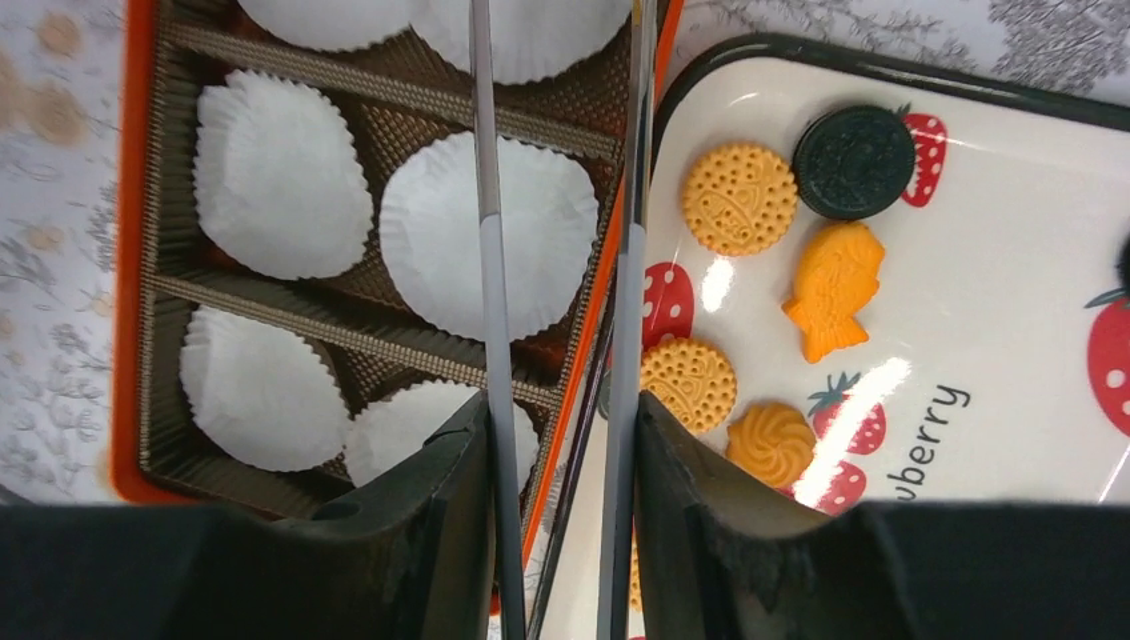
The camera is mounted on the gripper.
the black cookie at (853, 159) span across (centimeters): 4.7
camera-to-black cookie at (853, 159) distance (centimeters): 23.7
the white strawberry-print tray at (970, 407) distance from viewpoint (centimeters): 26.4
